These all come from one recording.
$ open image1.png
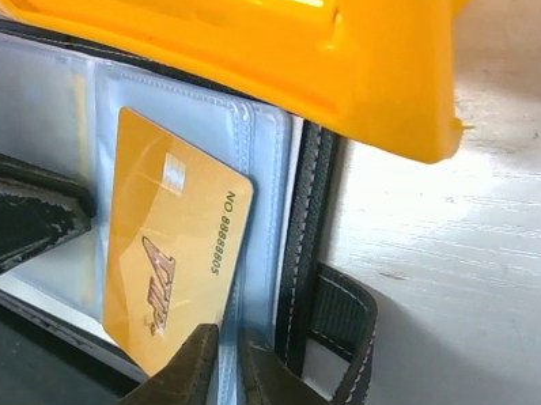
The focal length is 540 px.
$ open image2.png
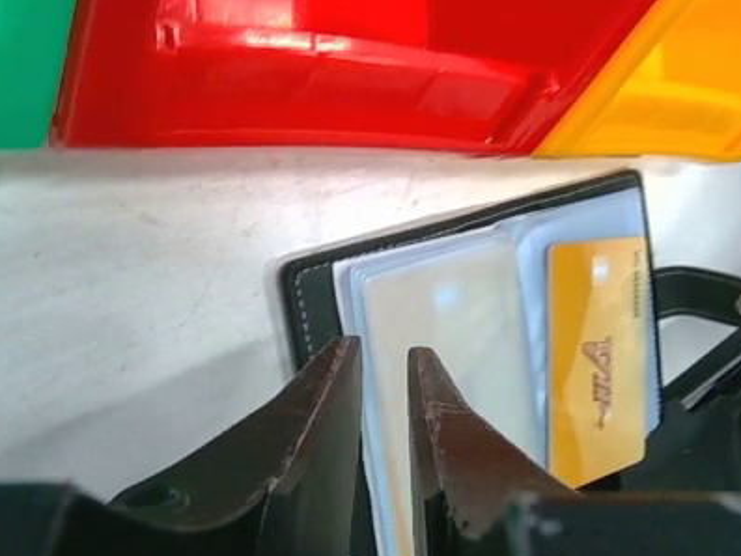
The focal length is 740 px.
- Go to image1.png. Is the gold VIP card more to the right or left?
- left
